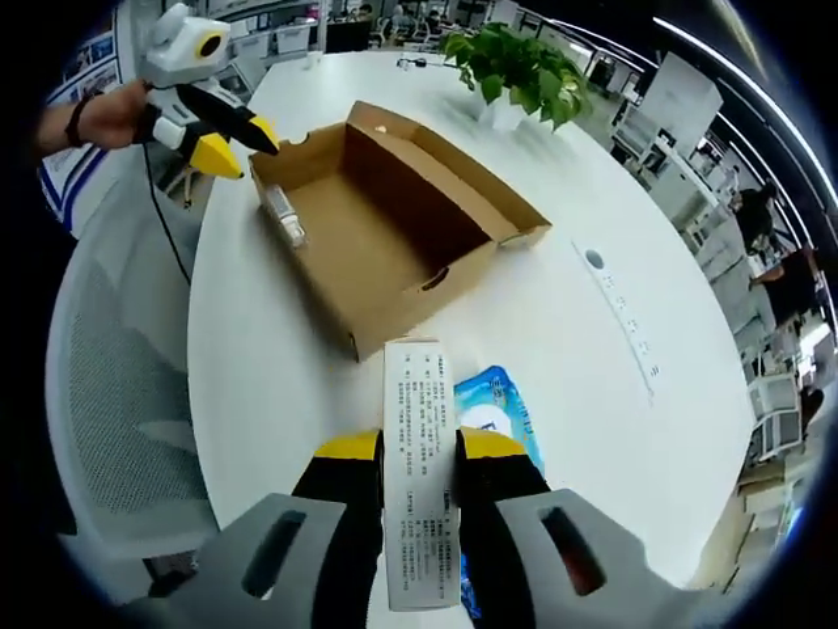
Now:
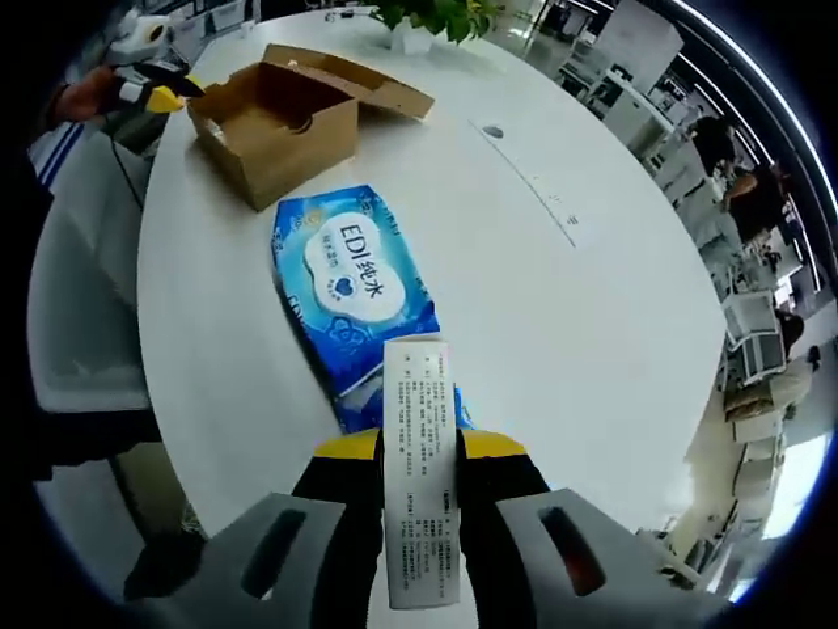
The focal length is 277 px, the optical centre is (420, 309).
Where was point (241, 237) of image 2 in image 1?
[336, 393]
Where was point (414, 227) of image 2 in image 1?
[530, 401]
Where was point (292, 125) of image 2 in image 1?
[388, 228]
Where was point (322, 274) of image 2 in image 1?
hidden
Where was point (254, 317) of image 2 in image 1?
hidden
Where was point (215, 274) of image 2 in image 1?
[304, 434]
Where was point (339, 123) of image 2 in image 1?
[468, 267]
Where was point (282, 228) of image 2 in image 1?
hidden
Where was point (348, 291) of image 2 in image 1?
hidden
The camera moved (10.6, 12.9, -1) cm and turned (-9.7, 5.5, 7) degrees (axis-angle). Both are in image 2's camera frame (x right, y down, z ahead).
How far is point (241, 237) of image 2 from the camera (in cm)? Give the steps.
Same point in image 1: (336, 393)
Lens distortion: too large to triangulate
Estimated depth ≈ 25.7 cm
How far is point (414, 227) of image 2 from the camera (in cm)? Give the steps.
Same point in image 1: (530, 401)
Lens distortion: too large to triangulate
Estimated depth ≈ 30.0 cm
